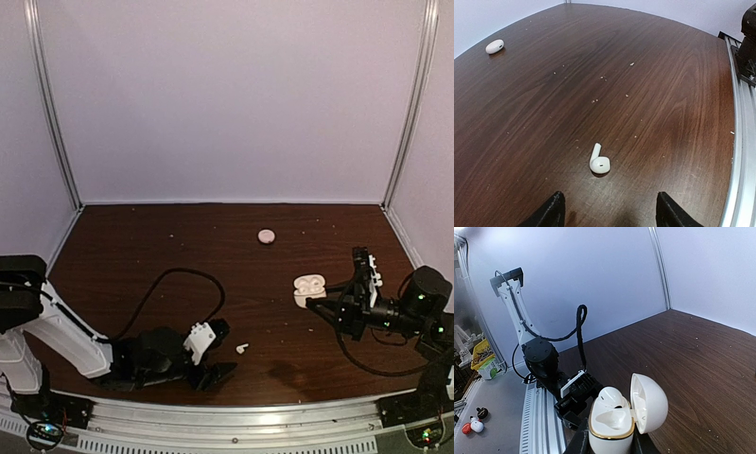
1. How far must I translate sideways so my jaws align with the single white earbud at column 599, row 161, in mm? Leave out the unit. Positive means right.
-10
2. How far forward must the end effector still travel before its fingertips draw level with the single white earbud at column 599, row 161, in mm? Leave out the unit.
46
